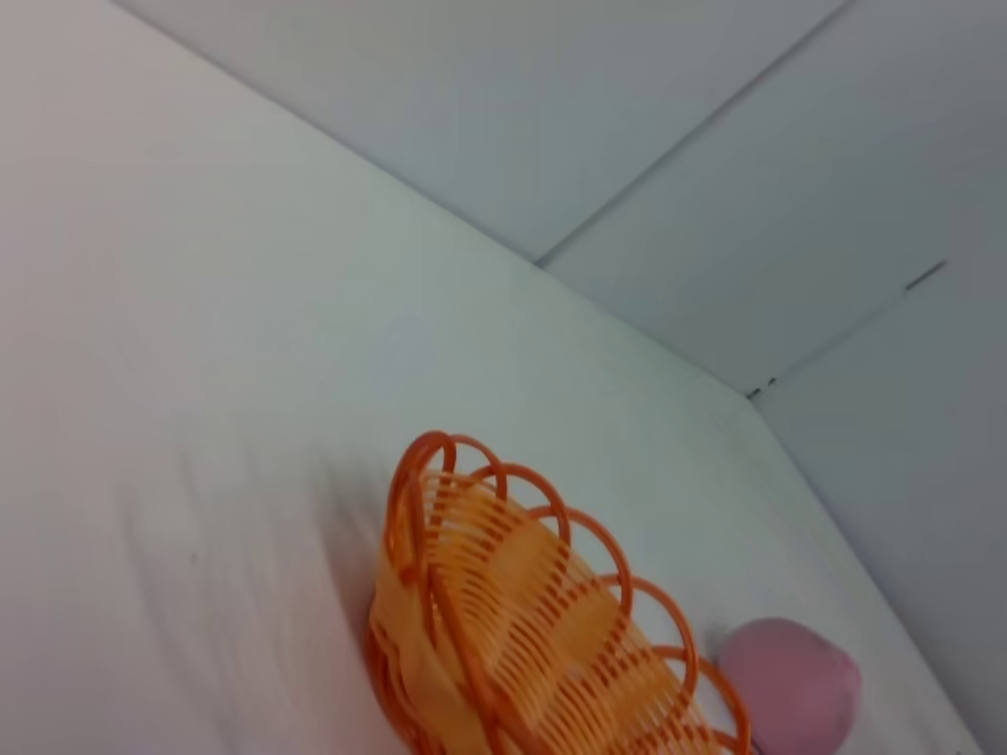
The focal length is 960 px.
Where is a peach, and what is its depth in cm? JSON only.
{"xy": [790, 689], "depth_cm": 39.1}
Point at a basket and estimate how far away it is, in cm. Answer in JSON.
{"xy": [520, 631], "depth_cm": 28.5}
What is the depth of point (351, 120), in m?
0.46
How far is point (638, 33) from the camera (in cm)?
47.3
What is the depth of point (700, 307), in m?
0.71
